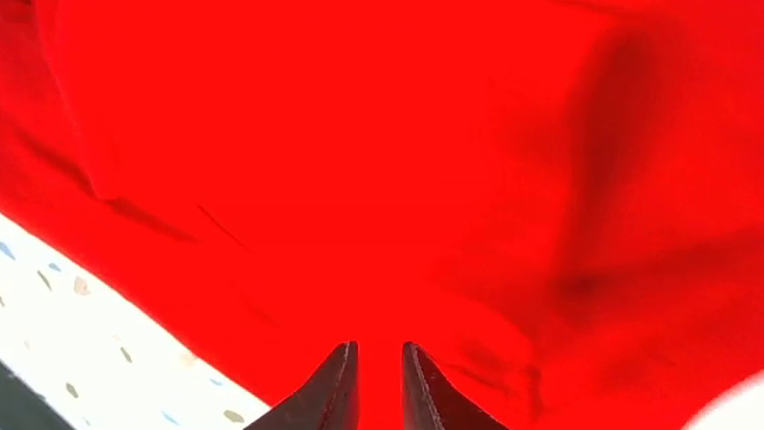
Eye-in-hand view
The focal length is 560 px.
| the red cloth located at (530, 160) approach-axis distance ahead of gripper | 0.04 m |
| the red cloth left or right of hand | Right |
